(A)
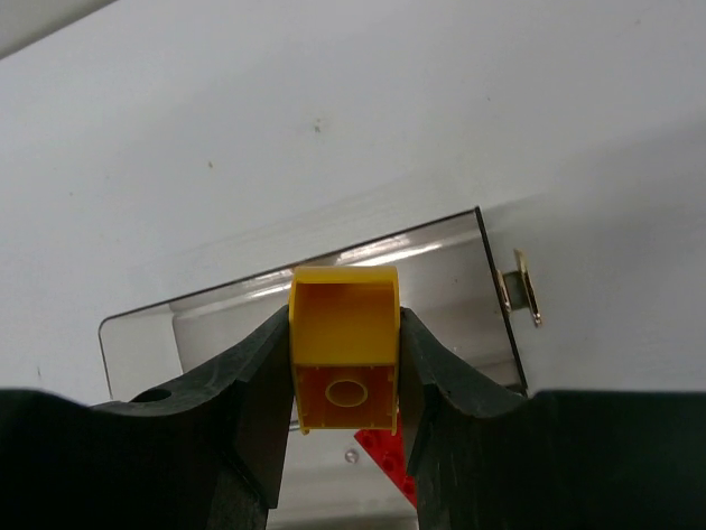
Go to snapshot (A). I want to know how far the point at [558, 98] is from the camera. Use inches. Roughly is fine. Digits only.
9
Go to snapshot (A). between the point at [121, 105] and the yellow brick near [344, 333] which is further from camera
point at [121, 105]
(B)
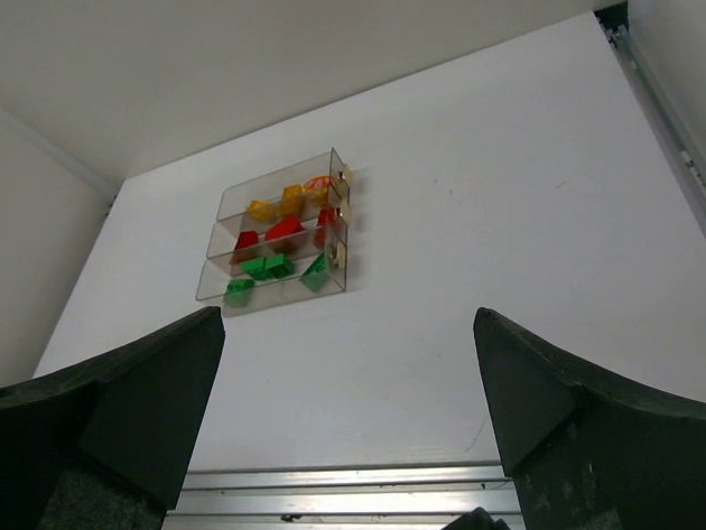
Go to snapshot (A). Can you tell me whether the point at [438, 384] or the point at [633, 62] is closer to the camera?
point at [438, 384]
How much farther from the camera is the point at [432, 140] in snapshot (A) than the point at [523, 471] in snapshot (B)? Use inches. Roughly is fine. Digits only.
6
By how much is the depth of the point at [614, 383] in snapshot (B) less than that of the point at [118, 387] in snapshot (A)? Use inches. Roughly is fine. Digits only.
7
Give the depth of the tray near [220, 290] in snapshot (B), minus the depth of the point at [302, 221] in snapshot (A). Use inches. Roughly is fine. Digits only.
18
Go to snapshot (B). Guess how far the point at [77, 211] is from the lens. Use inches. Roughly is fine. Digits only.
42
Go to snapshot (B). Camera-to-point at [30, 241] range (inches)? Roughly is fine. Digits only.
38
